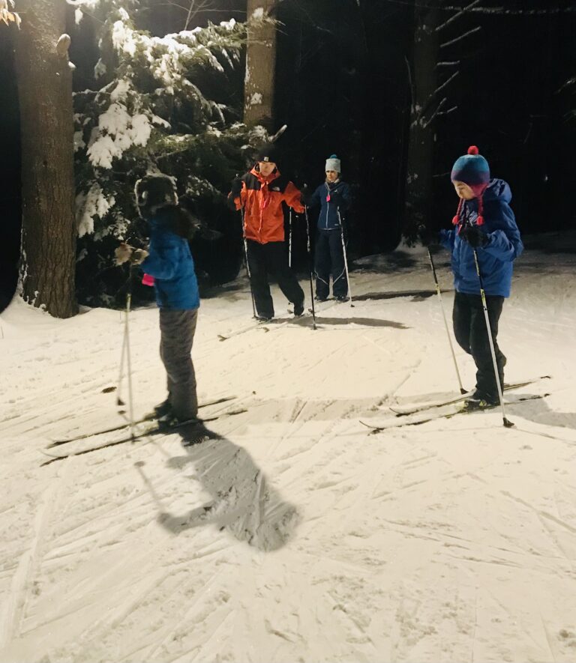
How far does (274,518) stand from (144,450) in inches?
56.9

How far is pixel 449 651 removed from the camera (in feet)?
7.88

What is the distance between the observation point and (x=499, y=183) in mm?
4590

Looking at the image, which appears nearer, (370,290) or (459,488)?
(459,488)

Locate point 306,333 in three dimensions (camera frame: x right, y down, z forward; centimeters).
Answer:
(25, 3, 755)

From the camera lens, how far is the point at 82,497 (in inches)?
148

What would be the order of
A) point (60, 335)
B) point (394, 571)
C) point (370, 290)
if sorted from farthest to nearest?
1. point (370, 290)
2. point (60, 335)
3. point (394, 571)

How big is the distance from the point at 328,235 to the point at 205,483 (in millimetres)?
6158

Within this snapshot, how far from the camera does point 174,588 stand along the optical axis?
9.32ft

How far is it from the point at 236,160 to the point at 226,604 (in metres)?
9.13

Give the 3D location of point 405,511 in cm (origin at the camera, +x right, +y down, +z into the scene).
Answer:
(73, 111, 347)

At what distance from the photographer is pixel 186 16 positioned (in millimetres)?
15719

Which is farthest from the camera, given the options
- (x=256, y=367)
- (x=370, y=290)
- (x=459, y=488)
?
(x=370, y=290)

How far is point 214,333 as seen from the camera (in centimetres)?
786

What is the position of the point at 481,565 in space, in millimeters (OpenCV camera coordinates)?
(1012, 1226, 2936)

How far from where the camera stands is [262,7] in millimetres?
10680

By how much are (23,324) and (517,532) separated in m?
6.85

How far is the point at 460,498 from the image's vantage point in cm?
358

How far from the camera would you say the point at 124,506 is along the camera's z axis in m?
3.63

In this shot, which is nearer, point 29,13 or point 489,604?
point 489,604

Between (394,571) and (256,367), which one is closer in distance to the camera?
(394,571)

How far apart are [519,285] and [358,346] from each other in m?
4.62

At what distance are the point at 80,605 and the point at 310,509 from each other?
1412mm
